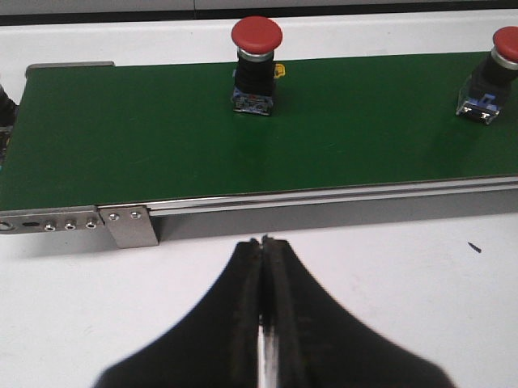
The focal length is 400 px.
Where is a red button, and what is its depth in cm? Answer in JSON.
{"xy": [256, 34], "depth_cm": 29.6}
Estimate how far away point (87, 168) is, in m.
0.307
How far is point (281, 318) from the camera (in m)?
0.078
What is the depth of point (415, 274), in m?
0.346
